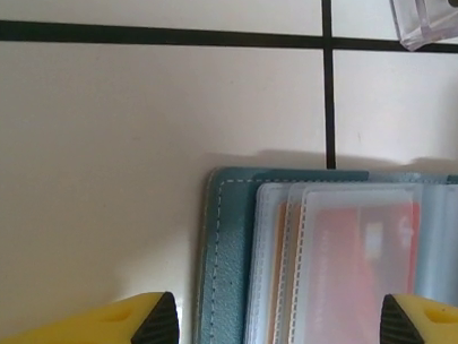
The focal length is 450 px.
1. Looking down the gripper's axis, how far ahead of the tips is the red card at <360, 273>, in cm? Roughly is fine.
Something like 3 centimeters.
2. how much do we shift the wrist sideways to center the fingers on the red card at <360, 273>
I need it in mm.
Maybe 25 millimeters right.
